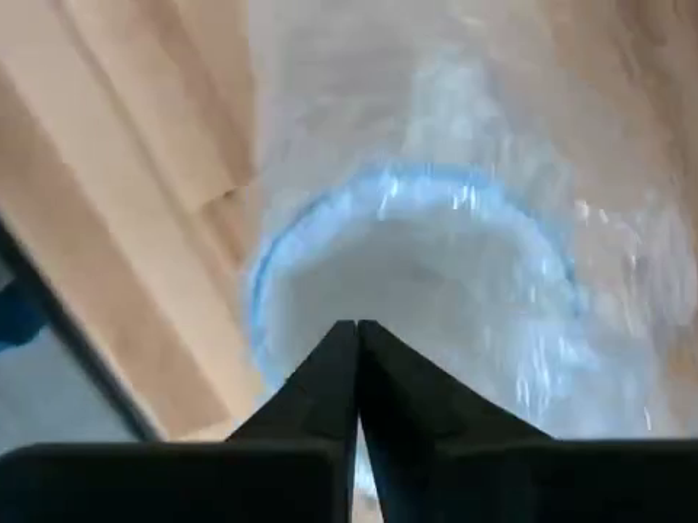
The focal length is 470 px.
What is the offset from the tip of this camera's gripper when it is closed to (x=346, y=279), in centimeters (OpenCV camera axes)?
(-0.4, -1.0, 12.8)

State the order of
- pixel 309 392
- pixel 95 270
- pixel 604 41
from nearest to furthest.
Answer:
pixel 309 392 → pixel 604 41 → pixel 95 270

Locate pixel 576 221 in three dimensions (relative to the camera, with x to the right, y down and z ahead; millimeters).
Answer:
(103, -18, 221)

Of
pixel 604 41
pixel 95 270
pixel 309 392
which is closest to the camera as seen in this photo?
pixel 309 392

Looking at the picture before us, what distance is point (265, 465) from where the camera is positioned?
0.034m

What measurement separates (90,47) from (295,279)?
0.142 metres

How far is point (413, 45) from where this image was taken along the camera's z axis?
0.649ft

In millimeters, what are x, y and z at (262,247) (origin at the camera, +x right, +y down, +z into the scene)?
(-43, -7, 233)

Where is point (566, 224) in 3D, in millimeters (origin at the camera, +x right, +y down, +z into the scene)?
(98, -17, 221)

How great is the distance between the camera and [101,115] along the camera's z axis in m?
0.214

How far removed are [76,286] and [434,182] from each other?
0.196 m

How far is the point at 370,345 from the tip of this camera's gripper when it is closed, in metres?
0.020

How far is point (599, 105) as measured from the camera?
0.666ft

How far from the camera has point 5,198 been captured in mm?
231

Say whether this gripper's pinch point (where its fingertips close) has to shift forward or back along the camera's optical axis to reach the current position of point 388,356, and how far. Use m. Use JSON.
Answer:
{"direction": "back", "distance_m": 0.025}

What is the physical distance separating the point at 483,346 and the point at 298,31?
0.174 meters

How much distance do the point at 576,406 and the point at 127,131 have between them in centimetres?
26.6

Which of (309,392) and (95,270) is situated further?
(95,270)

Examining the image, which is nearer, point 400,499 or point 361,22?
point 400,499

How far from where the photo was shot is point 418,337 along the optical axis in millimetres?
246

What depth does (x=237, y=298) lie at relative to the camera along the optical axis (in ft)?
0.800

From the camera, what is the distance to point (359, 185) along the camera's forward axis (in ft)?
0.721

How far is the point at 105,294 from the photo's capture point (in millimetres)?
248

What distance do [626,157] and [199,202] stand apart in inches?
7.58

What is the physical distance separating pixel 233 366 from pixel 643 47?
0.788 ft

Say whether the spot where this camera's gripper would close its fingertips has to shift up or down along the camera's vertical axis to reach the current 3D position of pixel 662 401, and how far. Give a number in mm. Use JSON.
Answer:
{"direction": "down", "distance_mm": 53}

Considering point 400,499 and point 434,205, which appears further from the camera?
point 434,205
